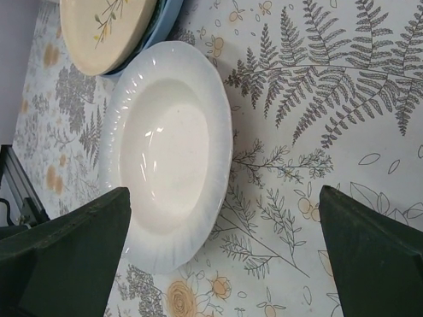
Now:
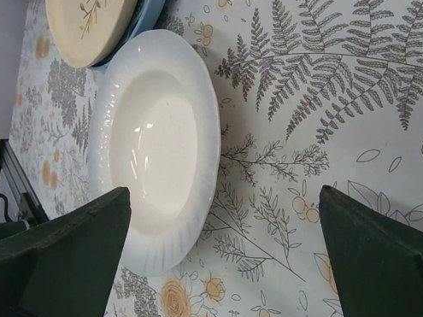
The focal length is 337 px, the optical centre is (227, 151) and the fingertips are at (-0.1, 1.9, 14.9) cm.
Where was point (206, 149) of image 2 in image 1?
[219, 152]
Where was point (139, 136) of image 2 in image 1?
[149, 141]
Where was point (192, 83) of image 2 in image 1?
[205, 91]
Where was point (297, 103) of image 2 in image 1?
[304, 111]
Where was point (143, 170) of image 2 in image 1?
[151, 173]
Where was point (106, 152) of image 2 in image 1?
[116, 156]
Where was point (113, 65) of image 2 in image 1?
[127, 73]
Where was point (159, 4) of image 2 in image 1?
[172, 17]
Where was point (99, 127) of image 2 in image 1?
[109, 132]
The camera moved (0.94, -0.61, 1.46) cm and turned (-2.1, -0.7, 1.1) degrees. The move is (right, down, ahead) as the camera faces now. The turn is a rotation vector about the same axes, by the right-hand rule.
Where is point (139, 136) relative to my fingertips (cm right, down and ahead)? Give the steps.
Same point in image 1: (149, 141)
Lens distortion: small
With the camera's turn undone = (149, 141) rotated by (2.1, 0.7, -1.1) degrees = (153, 130)
Parallax in x = 153 - 139 = 14 px
Pixels from centre = 153 - 227 = -74 px
Depth = (focal length * move right - pixels from centre * move ahead) / parallax = (337 * 0.94 - (-74) * 1.46) / 14 = (316.78 - (-108.04)) / 14 = 424.82 / 14 = 30.3 cm
Right of the camera = (x - centre x) * depth / focal length = (139 - 227) * 30.3 / 337 = -7.9 cm
Down from the camera = (y - centre y) * depth / focal length = (136 - 151) * 30.3 / 337 = -1.3 cm
Offset = (right, down, depth) - fingertips = (-7.9, -1.3, 30.3) - (-0.1, 1.9, 14.9) = (-7.8, -3.2, 15.4) cm
If I closed now, would that point be between the fingertips? no
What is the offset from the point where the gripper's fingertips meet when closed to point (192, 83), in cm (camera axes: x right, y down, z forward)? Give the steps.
Same point in image 1: (205, 91)
Lens distortion: small
With the camera's turn undone = (205, 91) rotated by (2.1, 0.7, -1.1) degrees = (208, 79)
Parallax in x = 208 - 192 = 16 px
Pixels from centre = 208 - 227 = -19 px
Depth = (focal length * move right - pixels from centre * move ahead) / parallax = (337 * 0.94 - (-19) * 1.46) / 16 = (316.78 - (-27.74)) / 16 = 344.52 / 16 = 21.5 cm
Right of the camera = (x - centre x) * depth / focal length = (192 - 227) * 21.5 / 337 = -2.2 cm
Down from the camera = (y - centre y) * depth / focal length = (83 - 151) * 21.5 / 337 = -4.3 cm
Offset = (right, down, depth) - fingertips = (-2.2, -4.3, 21.5) - (-0.1, 1.9, 14.9) = (-2.1, -6.2, 6.6) cm
If I closed now, would that point be between the fingertips? no
